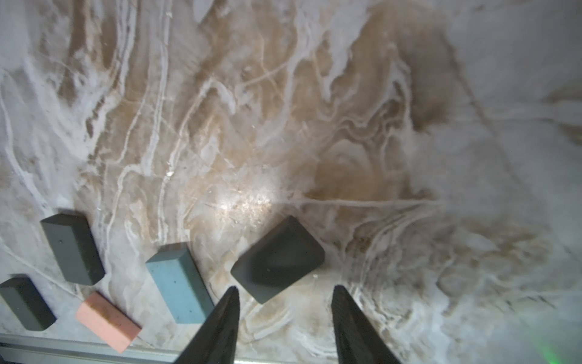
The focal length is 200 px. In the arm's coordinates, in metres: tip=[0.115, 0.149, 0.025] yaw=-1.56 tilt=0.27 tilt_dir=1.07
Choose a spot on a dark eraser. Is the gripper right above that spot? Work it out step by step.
Dark eraser: pixel (278, 258)
Where the gripper would land: (291, 284)
Gap right in the picture: about -0.007 m
Gap up in the picture: about 0.013 m
Picture right, in the arm's axes = (cos(yaw), sin(yaw)) = (cos(-1.56), sin(-1.56)) = (0.011, -1.000)
Picture up, in the arm's axes = (-sin(yaw), cos(yaw)) = (1.000, 0.011)
Move = gap right * picture right + gap up * picture up = -0.007 * (0.011, -1.000) + 0.013 * (1.000, 0.011) = (0.013, 0.007) m
New position = tip + move = (0.115, 0.149) + (0.013, 0.007) = (0.128, 0.156) m
Distance to move = sqrt(0.013^2 + 0.007^2) = 0.015 m
Lined up (within 0.02 m)? 0.015 < 0.02, so yes
